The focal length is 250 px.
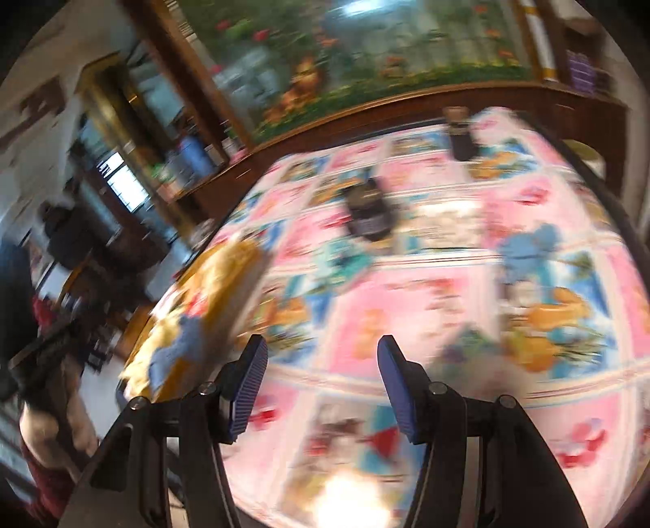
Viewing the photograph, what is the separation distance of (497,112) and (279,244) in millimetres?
561

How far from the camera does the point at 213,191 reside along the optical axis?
1575 mm

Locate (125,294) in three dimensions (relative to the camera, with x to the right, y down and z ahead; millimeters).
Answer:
(-1301, 124, 1276)

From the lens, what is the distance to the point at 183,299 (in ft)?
1.17

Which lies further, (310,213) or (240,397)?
(310,213)

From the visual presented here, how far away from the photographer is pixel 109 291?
3.990 ft

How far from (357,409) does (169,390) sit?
21.8 cm

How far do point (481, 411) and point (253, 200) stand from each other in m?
0.61

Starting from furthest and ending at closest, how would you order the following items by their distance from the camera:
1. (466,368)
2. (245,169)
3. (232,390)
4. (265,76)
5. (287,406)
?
(245,169) → (265,76) → (287,406) → (466,368) → (232,390)

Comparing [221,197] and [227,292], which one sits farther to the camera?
[221,197]

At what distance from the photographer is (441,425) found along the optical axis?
0.186ft

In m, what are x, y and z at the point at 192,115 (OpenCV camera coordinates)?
(-0.866, -1.067, 1.252)

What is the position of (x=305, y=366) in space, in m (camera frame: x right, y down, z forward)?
(-0.016, 0.087, 0.228)

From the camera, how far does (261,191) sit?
602mm

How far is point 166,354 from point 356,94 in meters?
1.36

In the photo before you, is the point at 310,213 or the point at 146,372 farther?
the point at 310,213

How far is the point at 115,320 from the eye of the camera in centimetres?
111.3

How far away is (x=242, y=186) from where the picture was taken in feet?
5.04

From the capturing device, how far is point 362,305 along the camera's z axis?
24.9cm

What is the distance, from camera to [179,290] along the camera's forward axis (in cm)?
38.4

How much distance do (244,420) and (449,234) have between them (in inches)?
10.57

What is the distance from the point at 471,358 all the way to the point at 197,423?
7.36 inches

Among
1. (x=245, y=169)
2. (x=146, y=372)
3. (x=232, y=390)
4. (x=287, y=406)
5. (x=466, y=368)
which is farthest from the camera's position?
(x=245, y=169)
